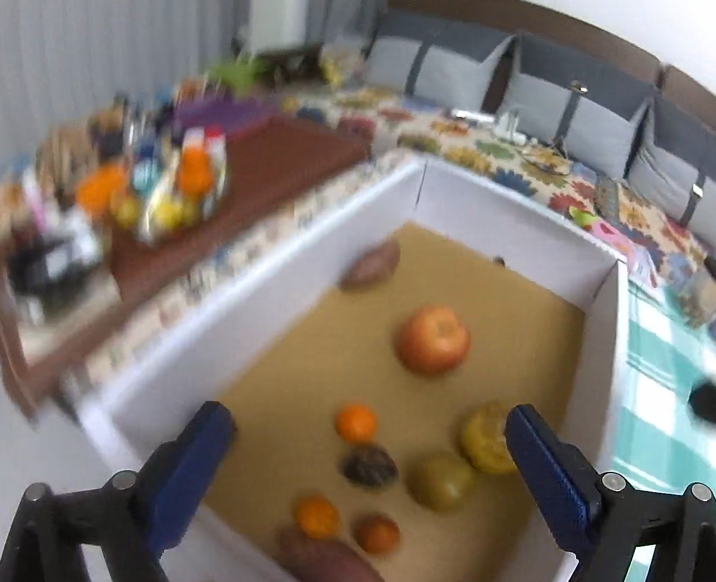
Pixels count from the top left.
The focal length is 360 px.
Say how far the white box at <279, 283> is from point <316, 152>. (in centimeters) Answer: 64.5 cm.
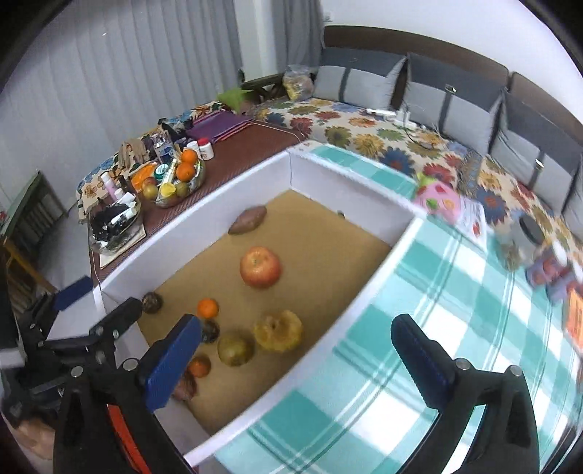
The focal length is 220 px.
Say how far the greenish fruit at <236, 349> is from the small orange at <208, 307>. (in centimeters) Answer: 9.5 cm.
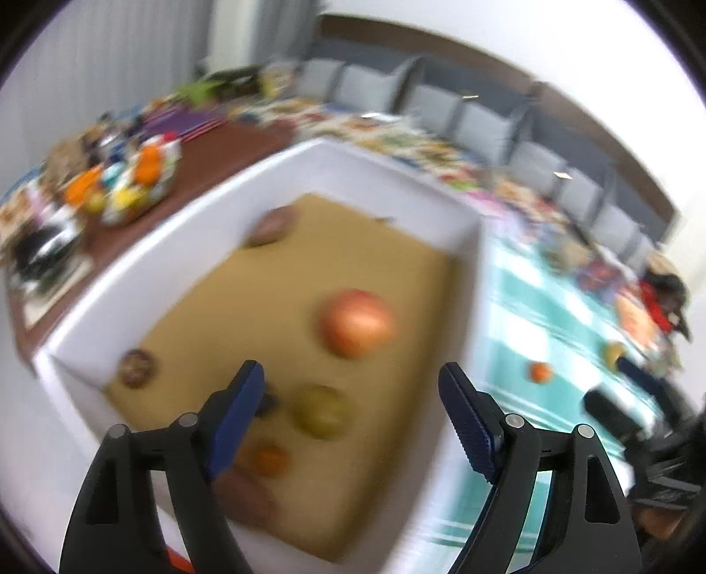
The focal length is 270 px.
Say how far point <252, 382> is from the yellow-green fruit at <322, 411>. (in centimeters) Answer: 13.0 cm.
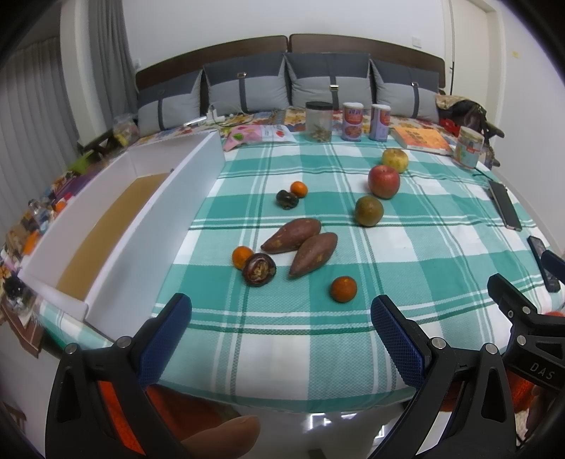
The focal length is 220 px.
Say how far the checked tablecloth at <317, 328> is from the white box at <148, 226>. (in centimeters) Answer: 24.7 cm.
